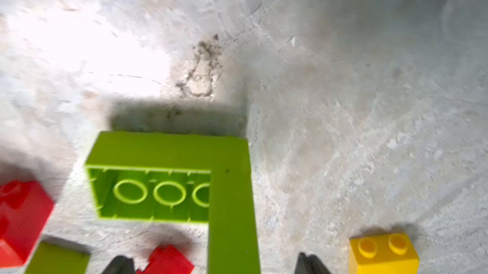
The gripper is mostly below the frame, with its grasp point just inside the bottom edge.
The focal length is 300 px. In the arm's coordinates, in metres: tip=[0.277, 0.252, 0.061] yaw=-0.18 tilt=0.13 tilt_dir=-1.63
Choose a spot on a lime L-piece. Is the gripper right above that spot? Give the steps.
Lime L-piece: at (229, 206)
Where the gripper would land: (212, 271)
Error right in the image: about 0.006 m
Error up in the image: about 0.010 m
Image right, in the arm's axes = (cos(yaw), sin(yaw)) = (cos(-0.18), sin(-0.18)) = (0.984, -0.179)
Image up, in the arm's axes = (-sin(yaw), cos(yaw)) = (0.179, 0.984)
Move = error right * image right + error up * image up = 0.006 * (0.984, -0.179) + 0.010 * (0.179, 0.984) = (0.008, 0.009) m
New position = tip + move = (0.277, 0.252) + (0.008, 0.009) = (0.285, 0.261) m
Distance to move = sqrt(0.008^2 + 0.009^2) = 0.012 m
Lined up (within 0.02 m)? 0.012 < 0.02, so yes
